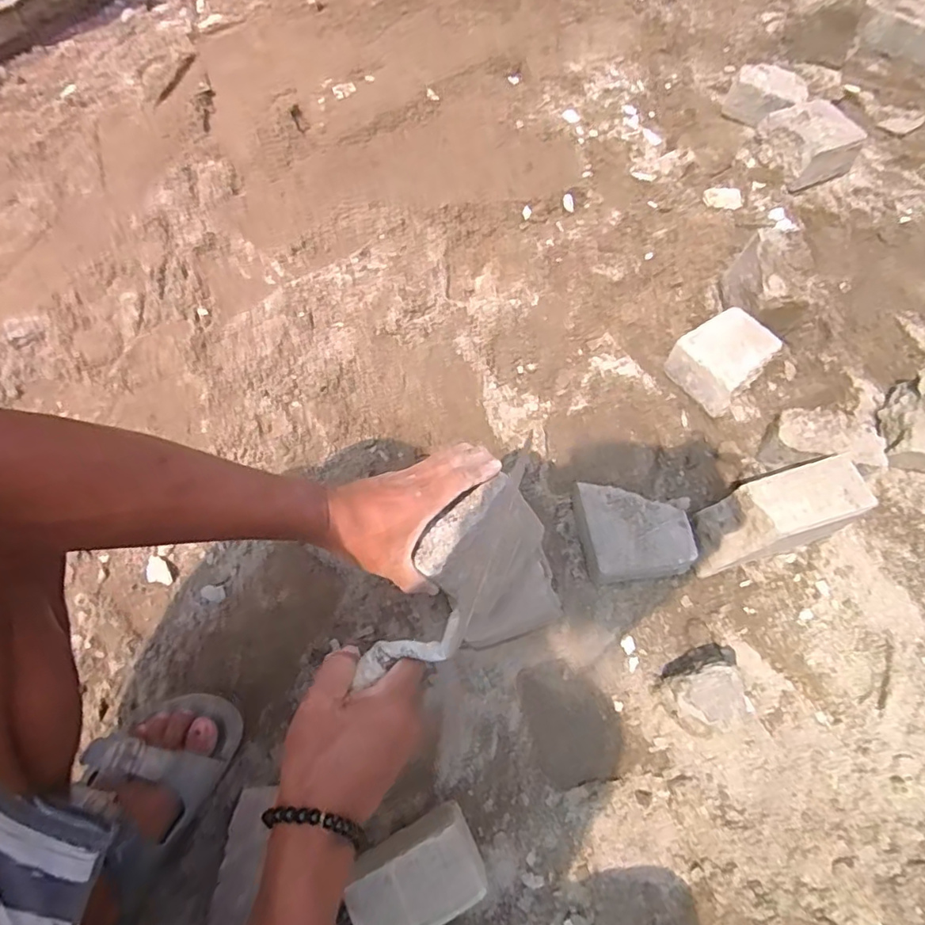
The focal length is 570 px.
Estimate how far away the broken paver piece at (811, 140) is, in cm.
85.3
